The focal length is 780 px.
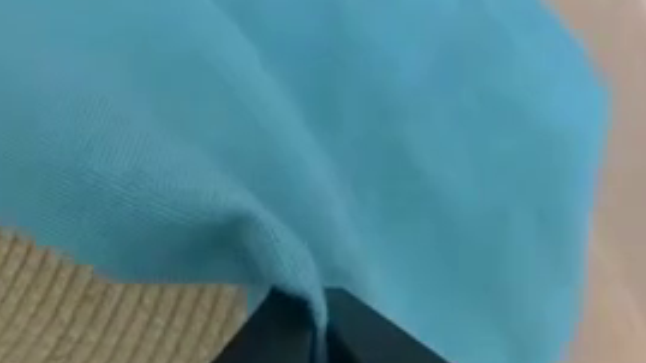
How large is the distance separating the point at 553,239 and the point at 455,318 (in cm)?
3.8

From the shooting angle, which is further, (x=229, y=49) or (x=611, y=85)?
(x=611, y=85)

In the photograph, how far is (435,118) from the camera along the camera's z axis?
235 millimetres

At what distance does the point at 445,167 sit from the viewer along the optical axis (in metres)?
0.235

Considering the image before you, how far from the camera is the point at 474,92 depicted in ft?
0.781

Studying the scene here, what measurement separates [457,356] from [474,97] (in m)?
0.076

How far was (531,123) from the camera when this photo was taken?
241 millimetres

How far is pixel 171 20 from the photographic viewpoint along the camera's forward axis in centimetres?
21.4

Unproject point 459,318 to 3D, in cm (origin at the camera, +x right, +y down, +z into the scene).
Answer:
(3.9, 4.0, 23.3)

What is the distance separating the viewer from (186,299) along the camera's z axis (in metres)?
0.222

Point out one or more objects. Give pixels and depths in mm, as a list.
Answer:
- napkin [291, 280]: 105 mm

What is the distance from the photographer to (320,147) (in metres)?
0.228

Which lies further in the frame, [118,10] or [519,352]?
[519,352]

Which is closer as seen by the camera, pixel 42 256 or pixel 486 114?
pixel 42 256

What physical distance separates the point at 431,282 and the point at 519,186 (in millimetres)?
39

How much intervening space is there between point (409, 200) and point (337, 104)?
0.115 ft

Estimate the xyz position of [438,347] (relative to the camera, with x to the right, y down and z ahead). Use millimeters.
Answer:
(33, 48, 231)

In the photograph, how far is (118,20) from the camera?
20.6cm
